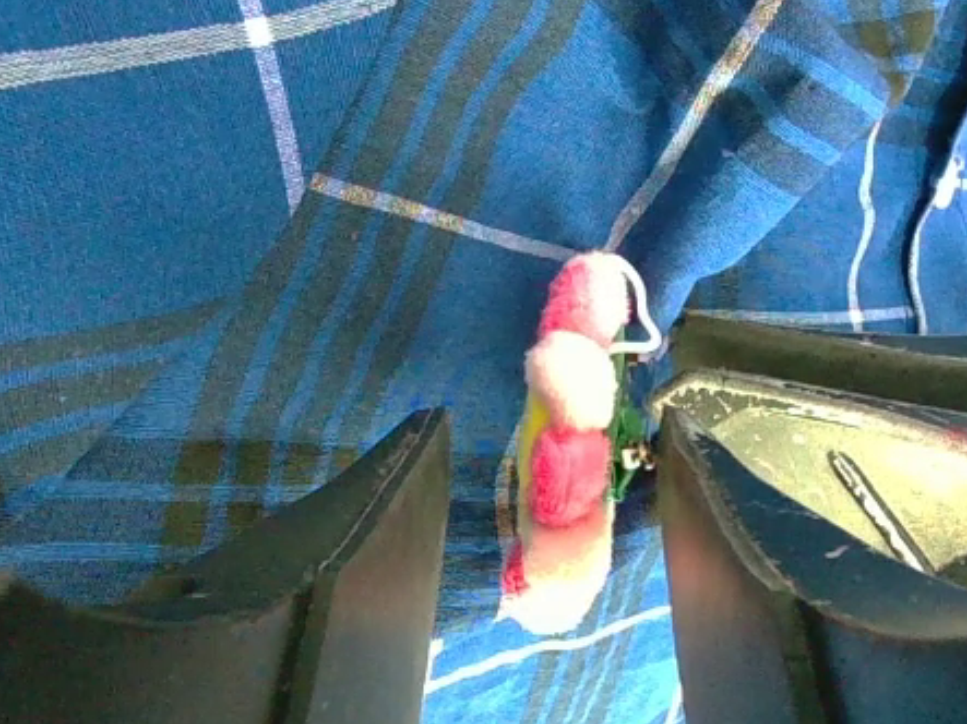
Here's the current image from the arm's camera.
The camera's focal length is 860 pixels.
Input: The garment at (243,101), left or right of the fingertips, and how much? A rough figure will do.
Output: 0.04 m to the left
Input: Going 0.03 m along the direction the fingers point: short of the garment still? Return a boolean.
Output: False
